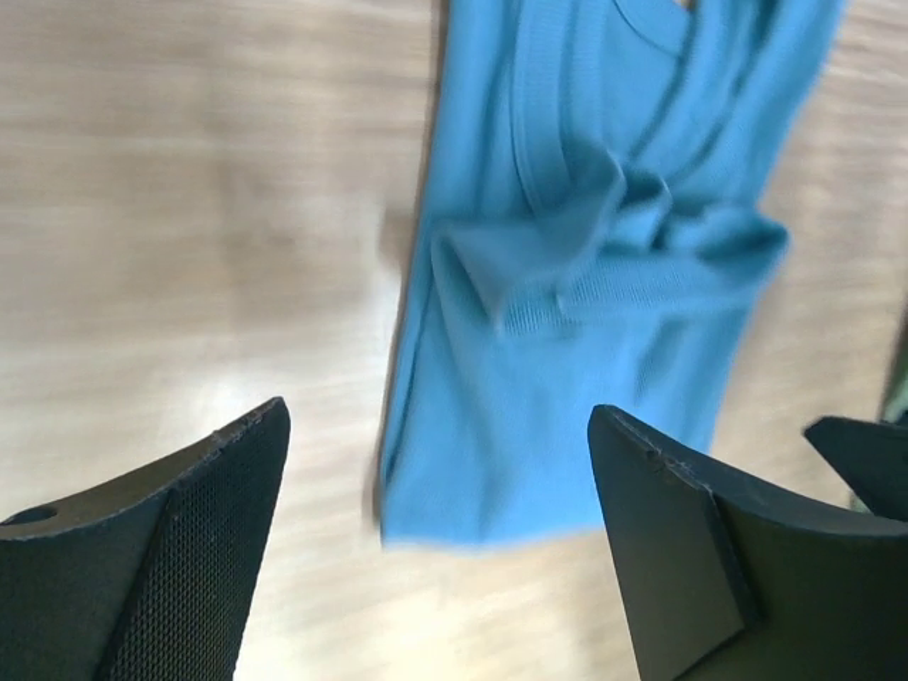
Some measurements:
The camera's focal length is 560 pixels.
(1) Is the gap between the fingertips and the cloth at (598, 254) smaller than 20 cm? Format: JSON
Solution: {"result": true}
